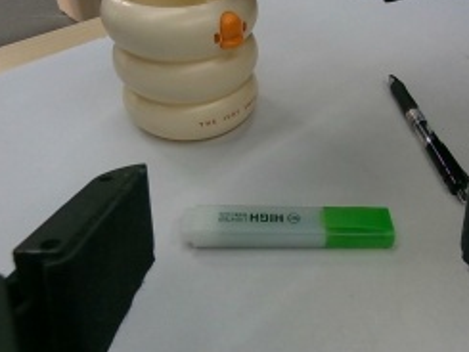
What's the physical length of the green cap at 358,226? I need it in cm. 4.0 cm.
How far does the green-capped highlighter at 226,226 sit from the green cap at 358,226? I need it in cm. 7.4 cm.
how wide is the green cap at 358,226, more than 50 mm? Nope.
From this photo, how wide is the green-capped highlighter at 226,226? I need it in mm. 23 mm.
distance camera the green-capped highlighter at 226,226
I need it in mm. 233 mm.
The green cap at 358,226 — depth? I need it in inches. 9.3 in.
